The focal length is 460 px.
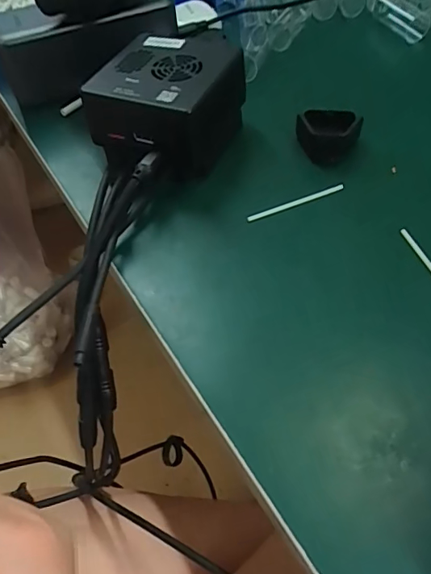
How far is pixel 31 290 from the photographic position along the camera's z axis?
0.956 meters

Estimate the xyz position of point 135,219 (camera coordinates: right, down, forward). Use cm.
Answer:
(-4.5, -3.8, 26.0)

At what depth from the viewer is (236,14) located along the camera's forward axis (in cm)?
36.6

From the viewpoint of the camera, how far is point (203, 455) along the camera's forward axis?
56.1 cm

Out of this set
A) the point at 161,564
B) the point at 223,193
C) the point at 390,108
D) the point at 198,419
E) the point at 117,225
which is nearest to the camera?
the point at 117,225

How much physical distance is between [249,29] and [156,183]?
0.638ft

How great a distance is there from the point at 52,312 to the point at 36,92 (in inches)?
26.72

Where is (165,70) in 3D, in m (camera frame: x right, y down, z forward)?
(-0.029, -0.128, 0.271)

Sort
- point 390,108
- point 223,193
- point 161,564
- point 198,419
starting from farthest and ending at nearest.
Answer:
point 198,419, point 390,108, point 161,564, point 223,193

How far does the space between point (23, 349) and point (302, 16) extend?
80.1cm

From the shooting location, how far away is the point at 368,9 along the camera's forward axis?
0.413 meters

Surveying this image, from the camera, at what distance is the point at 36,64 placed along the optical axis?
341 millimetres

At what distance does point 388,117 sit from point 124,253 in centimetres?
24.0

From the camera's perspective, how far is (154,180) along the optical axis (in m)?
0.262

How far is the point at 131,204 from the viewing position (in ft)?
0.826

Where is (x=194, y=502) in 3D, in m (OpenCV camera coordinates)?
(-0.017, 0.181, 0.385)

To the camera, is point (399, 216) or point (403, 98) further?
point (403, 98)

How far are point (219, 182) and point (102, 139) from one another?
0.075 m

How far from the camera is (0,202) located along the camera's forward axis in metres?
0.906

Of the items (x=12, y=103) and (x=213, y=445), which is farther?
(x=213, y=445)

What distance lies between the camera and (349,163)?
11.07 inches

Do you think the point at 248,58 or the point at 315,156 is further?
the point at 248,58

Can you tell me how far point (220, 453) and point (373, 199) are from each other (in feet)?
1.302
